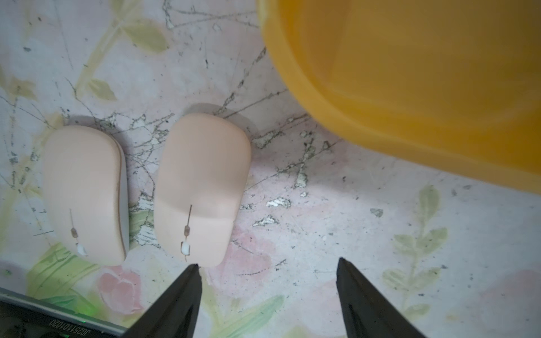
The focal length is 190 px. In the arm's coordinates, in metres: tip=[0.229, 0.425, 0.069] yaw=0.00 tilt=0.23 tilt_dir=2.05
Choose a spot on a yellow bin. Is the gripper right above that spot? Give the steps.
Yellow bin: at (418, 76)
Spot straight below the gripper: (276, 218)
Offset right in the picture ~ 0.079 m
Offset up in the picture ~ 0.091 m
Picture right, in the arm's axes = (cos(yaw), sin(yaw)) = (cos(0.00), sin(0.00)) = (1.000, 0.000)
Picture up, in the arm's axes = (-sin(yaw), cos(yaw)) = (0.000, 1.000)
Move = offset right * picture right + offset up * picture up = 0.079 * (1.000, 0.000) + 0.091 * (0.000, 1.000) = (0.079, 0.091) m
Goal = tip + move = (0.229, 0.425) + (0.079, 0.091) = (0.308, 0.516) m
Distance to move = sqrt(0.079**2 + 0.091**2) = 0.121 m
Lined up (within 0.02 m)? 0.121 >= 0.02, so no
